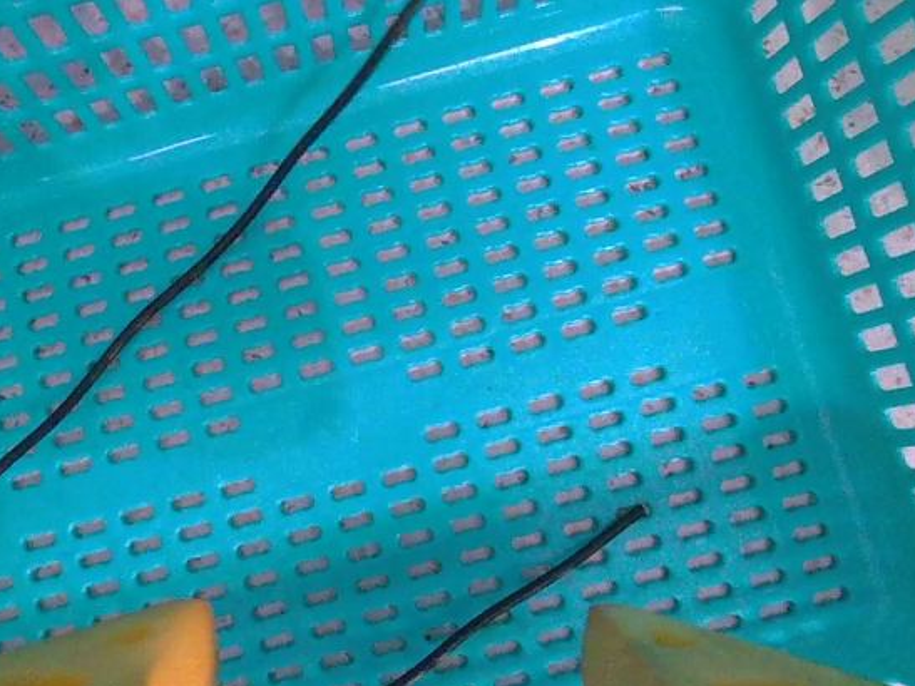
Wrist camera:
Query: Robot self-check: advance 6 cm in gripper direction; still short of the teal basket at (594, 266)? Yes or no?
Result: Yes.
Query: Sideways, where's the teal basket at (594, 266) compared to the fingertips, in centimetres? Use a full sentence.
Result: In the left-right direction, the teal basket at (594, 266) is displaced from the claw by 5.6 cm to the right.
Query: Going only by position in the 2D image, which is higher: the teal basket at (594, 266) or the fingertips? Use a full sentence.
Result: In the 2D image, the teal basket at (594, 266) appears higher than the fingertips.
